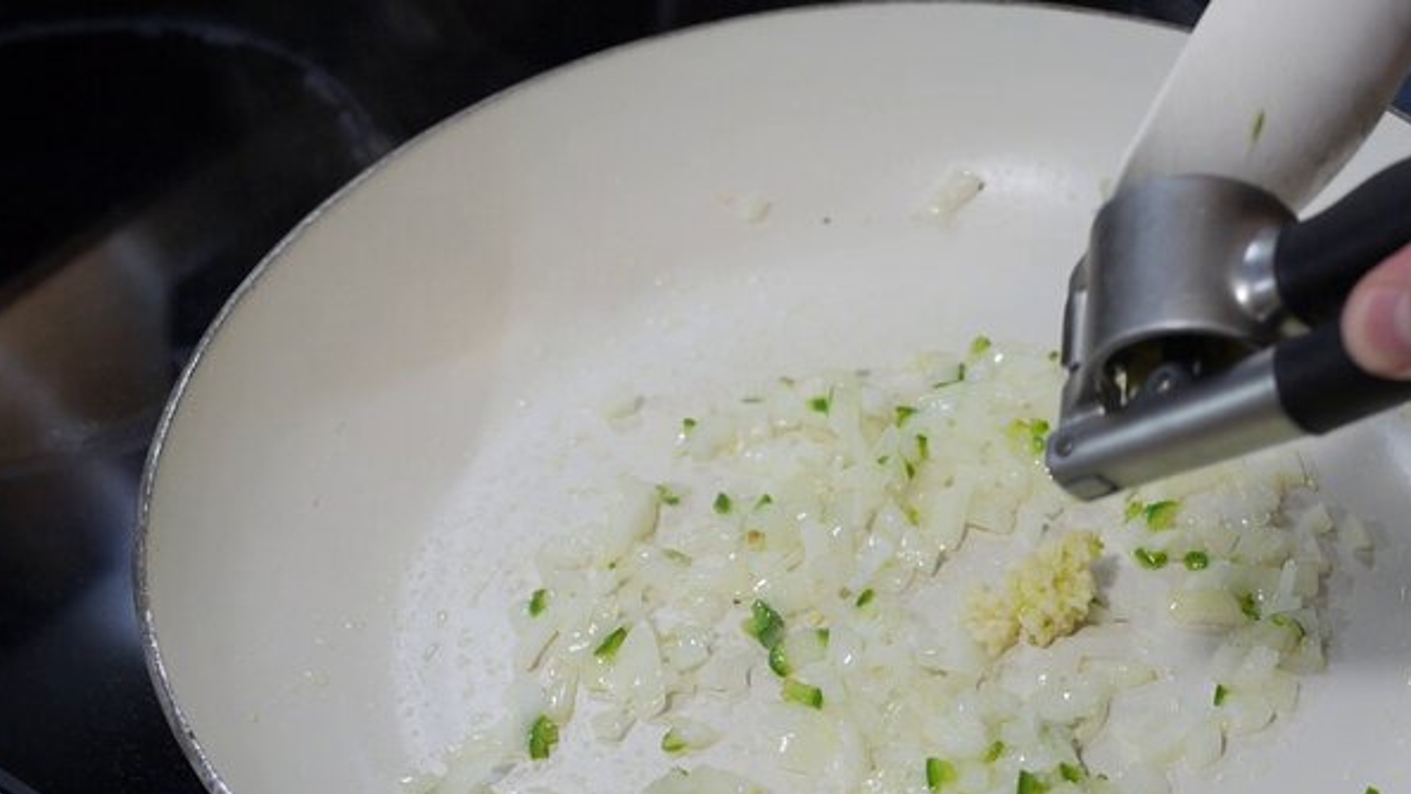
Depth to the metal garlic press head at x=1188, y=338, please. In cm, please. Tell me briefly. The camera is separated from the metal garlic press head at x=1188, y=338 by 37.8cm.
